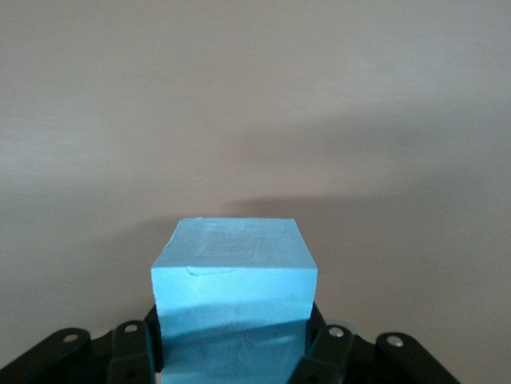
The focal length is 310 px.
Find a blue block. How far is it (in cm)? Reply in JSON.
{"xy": [235, 279], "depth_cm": 11.1}
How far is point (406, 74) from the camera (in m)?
0.225
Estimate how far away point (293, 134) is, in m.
0.224
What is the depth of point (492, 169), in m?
0.242
